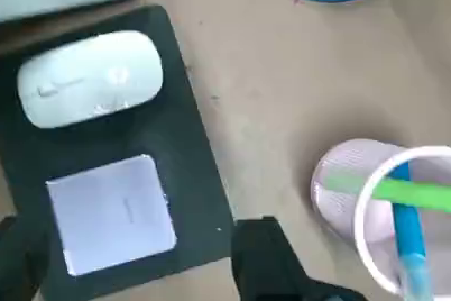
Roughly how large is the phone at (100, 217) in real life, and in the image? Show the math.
Physical size: about 8.9 cm
Endpoints: (58, 229), (166, 199)
Apparent size = sqrt((166 - 58)^2 + (229 - 199)^2) = 112 px
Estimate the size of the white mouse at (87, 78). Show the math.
Physical size: about 11.3 cm
Endpoints: (19, 98), (160, 58)
Apparent size = sqrt((160 - 19)^2 + (98 - 58)^2) = 147 px
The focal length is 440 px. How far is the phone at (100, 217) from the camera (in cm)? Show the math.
Depth = focal length * physical size / apparent size = 440 * 8.9 / 112 = 35.0 cm
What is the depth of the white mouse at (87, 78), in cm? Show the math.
Depth = focal length * physical size / apparent size = 440 * 11.3 / 147 = 33.8 cm
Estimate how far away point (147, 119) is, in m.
0.345
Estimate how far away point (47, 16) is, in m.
0.351
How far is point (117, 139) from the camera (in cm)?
34.5
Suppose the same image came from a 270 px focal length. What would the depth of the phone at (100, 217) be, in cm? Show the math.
Depth = focal length * physical size / apparent size = 270 * 8.9 / 112 = 21.5 cm
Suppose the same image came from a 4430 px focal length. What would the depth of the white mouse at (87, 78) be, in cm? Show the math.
Depth = focal length * physical size / apparent size = 4430 * 11.3 / 147 = 340.5 cm
